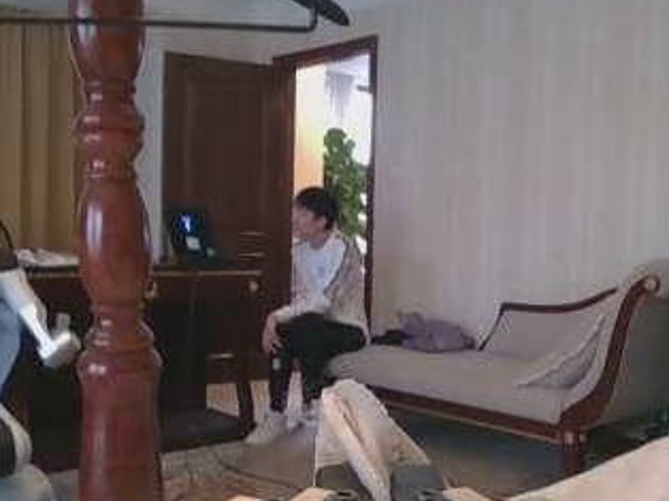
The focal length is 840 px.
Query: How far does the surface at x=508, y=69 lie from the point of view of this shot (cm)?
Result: Depth: 420.7 centimeters.
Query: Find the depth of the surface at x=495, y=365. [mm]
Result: 3659 millimeters, roughly.
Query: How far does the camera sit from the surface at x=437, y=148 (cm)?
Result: 453.5 centimeters, roughly.
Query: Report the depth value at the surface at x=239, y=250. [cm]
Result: 534.2 centimeters or so.
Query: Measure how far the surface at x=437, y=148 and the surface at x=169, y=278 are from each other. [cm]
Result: approx 173.8 centimeters
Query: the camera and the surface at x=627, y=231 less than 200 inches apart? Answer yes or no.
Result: Yes
